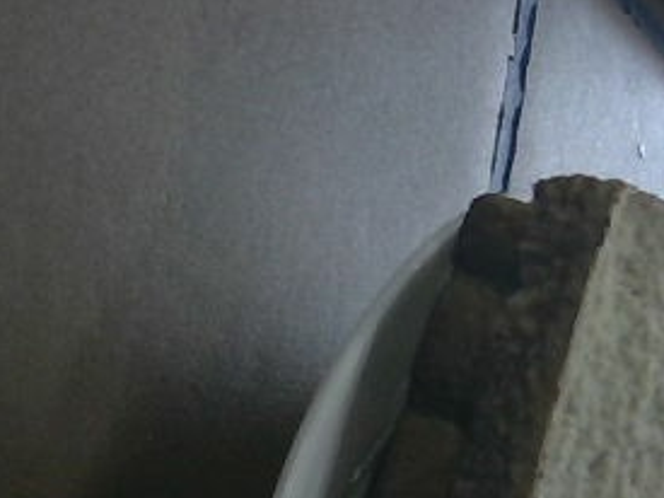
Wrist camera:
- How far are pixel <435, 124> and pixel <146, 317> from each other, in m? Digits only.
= 0.09
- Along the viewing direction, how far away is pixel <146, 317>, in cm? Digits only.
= 18
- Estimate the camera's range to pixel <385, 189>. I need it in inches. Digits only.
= 9
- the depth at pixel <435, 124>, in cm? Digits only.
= 25
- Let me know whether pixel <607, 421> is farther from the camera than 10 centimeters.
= Yes.
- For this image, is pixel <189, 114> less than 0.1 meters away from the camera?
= No.
